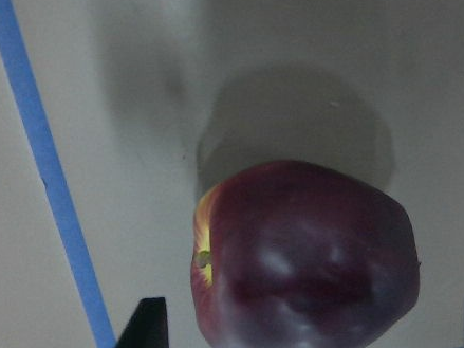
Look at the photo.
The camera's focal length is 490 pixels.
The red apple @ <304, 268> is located 0.013 metres from the end effector's fingertips.
